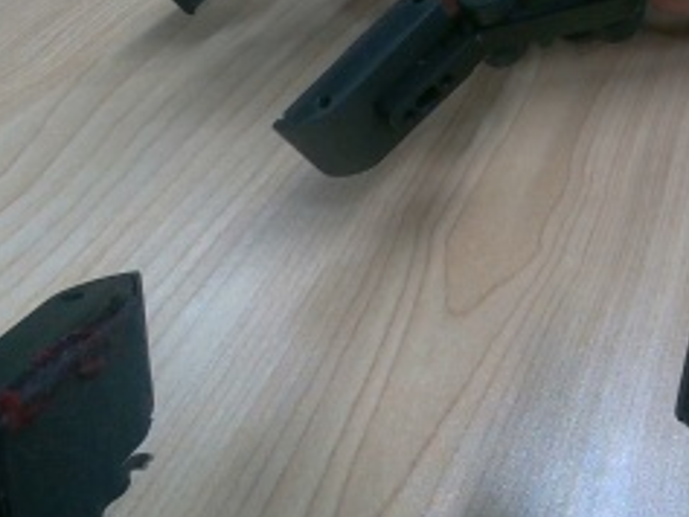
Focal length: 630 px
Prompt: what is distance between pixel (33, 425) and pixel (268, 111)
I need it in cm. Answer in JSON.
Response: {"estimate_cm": 14}

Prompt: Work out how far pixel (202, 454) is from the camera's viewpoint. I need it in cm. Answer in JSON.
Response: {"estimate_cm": 12}

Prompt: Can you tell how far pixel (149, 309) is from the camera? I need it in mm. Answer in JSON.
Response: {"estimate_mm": 141}

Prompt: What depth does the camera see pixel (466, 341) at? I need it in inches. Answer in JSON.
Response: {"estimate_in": 6}

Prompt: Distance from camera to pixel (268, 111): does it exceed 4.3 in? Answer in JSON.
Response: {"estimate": true}

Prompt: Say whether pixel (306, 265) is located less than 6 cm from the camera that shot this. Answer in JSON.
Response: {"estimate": false}

